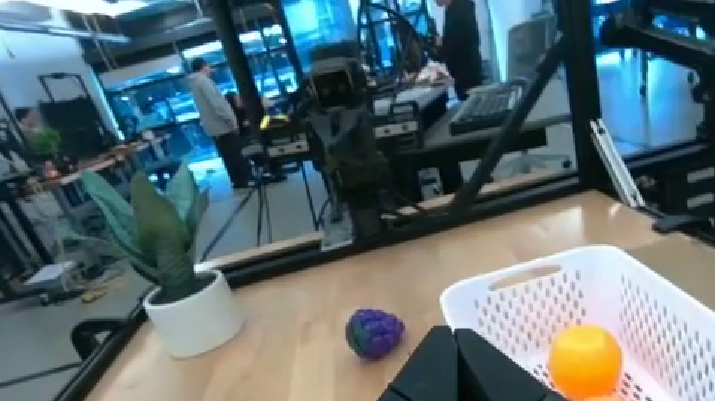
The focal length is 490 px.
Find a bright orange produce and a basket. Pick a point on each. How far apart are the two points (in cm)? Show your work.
Bright orange produce: at (584, 348), depth ~ 34.8 cm
Basket: at (700, 379), depth ~ 29.9 cm
Gap in the image plane ~ 5.7 cm
Depth gap = 34.8 - 29.9 = 4.9 cm
Straight-line distance = sqrt(gap in the image plane**2 + depth gap**2) = sqrt(5.7**2 + 4.9**2) = 7.5 cm
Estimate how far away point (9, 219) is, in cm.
354.1
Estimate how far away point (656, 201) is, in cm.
78.5
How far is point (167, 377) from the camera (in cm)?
54.5
